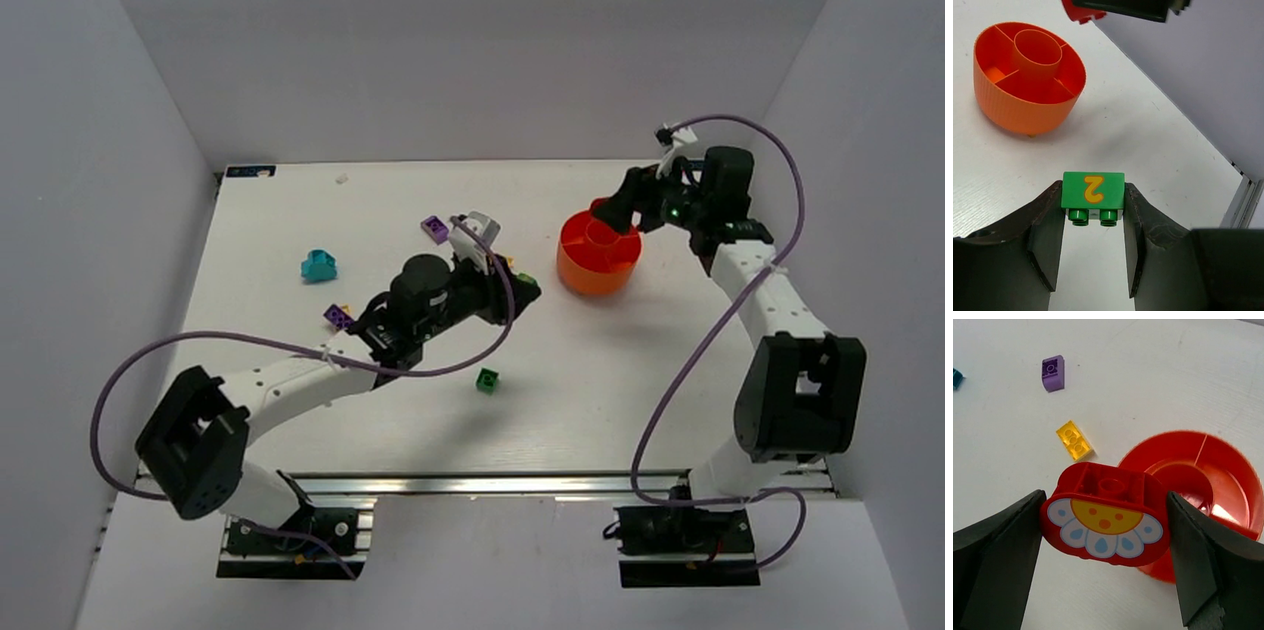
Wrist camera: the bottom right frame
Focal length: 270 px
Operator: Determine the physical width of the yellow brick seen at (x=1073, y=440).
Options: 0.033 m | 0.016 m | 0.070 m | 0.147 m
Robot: 0.033 m
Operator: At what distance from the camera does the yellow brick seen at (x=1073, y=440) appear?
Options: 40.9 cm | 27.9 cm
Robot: 40.9 cm
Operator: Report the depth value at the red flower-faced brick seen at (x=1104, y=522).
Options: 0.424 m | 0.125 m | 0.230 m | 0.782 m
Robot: 0.125 m
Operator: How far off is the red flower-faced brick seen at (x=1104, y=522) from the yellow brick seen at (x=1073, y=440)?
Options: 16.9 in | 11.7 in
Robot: 11.7 in
